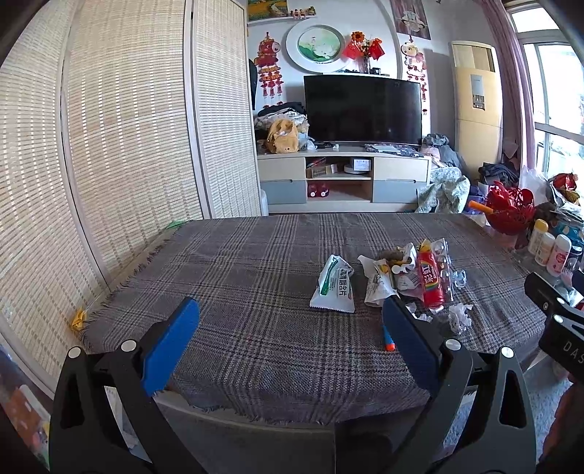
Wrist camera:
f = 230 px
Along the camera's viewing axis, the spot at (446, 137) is 1.729 m out.
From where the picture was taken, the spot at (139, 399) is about 0.041 m away.
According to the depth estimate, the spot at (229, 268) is 0.452 m from the camera.
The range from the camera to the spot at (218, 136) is 0.821 m.
